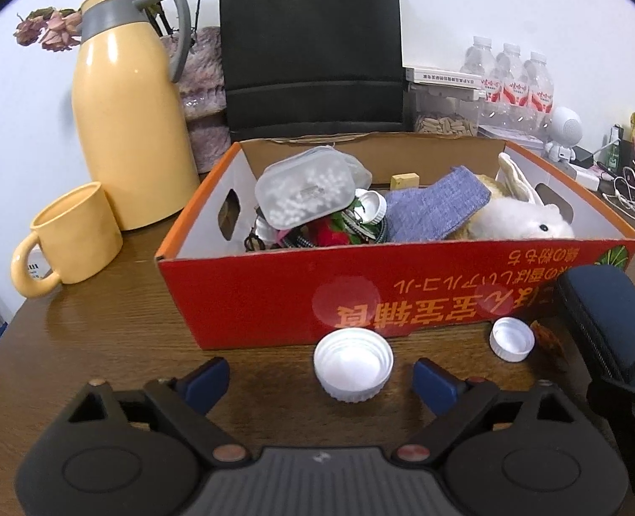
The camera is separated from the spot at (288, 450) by 6 centimetres.
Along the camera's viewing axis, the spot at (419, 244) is 14 centimetres out.
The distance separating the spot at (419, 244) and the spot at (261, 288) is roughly 8 centimetres.
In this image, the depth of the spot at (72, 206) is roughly 28 centimetres.
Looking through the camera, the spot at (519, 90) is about 41 centimetres away.
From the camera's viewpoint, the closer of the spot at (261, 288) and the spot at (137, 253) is the spot at (261, 288).
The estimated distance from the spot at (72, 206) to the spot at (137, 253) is 12 centimetres.
